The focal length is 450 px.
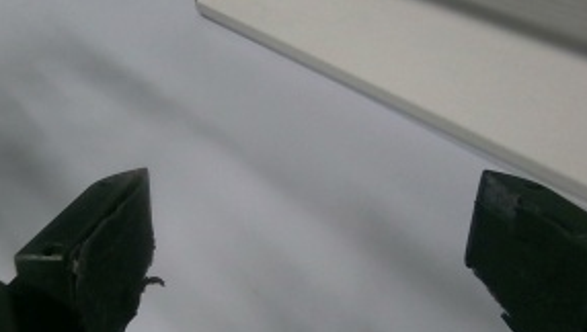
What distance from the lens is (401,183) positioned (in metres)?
0.228

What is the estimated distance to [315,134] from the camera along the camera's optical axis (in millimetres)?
252

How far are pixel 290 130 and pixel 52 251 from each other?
0.200 m

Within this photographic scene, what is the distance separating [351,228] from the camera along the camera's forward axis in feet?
0.704

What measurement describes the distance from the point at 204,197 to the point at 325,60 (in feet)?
0.371

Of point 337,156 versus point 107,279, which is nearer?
point 107,279

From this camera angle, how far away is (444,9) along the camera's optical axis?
0.295 meters

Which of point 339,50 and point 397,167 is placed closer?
point 397,167

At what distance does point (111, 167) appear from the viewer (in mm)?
247

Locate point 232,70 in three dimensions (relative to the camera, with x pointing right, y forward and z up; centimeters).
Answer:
(-4.0, 29.0, 6.2)

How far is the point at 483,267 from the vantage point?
0.094 meters

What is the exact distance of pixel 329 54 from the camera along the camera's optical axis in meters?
0.278

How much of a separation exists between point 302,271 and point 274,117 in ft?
0.322

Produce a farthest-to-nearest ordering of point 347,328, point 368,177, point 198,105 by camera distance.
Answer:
point 198,105, point 368,177, point 347,328

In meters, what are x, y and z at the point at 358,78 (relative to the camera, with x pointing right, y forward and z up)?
(0.037, 0.264, 0.051)

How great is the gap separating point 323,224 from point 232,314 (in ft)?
0.198

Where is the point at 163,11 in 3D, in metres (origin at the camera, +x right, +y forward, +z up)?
(-0.100, 0.338, 0.119)

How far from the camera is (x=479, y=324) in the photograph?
0.184 meters

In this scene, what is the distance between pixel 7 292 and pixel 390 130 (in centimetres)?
21.6

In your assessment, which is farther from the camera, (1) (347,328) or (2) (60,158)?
(2) (60,158)

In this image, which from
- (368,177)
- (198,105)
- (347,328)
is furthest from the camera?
(198,105)

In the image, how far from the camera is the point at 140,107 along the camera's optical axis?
0.276 m
